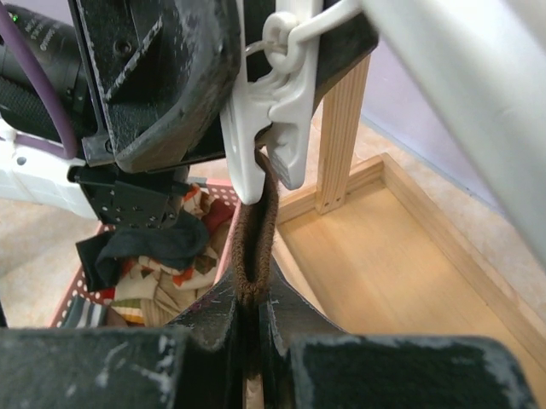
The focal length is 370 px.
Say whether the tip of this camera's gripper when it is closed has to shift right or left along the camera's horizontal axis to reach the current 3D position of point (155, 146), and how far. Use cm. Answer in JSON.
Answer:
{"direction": "left", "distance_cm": 2.4}

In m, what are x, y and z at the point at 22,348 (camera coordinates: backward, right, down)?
(-0.031, -0.022, 0.013)

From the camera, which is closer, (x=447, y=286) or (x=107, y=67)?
(x=107, y=67)

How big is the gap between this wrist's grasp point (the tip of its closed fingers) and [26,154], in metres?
0.206

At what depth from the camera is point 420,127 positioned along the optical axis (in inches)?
25.50

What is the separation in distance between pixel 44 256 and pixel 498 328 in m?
0.712

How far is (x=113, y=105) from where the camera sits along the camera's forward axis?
0.117 m

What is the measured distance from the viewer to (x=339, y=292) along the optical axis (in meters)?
0.533

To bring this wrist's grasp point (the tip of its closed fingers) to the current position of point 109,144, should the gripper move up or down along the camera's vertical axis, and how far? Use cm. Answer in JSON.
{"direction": "up", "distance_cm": 4.3}

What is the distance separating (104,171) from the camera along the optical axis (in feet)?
0.817

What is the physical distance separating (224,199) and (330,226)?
6.88 inches

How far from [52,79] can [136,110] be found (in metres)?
0.102

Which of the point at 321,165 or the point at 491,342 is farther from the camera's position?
the point at 321,165

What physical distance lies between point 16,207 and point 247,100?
799 millimetres

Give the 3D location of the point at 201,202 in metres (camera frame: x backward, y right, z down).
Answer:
(-0.574, -0.111, -0.003)

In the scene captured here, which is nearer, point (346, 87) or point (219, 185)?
point (346, 87)

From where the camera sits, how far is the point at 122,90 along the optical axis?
0.110 meters

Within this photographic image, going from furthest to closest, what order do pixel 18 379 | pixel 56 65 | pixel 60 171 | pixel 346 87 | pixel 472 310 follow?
1. pixel 472 310
2. pixel 346 87
3. pixel 60 171
4. pixel 56 65
5. pixel 18 379

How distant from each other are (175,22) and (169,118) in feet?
0.065

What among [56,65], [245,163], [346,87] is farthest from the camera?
[346,87]

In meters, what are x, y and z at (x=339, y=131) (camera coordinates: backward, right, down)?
(-0.469, 0.084, -0.092)

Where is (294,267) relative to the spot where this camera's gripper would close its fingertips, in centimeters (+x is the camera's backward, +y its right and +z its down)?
(-36.2, 3.7, 6.5)

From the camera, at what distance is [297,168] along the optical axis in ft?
0.294

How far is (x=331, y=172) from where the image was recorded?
52.9 cm

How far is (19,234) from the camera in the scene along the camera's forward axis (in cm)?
66.4

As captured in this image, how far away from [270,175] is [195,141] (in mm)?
25

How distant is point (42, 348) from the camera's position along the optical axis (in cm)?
3.2
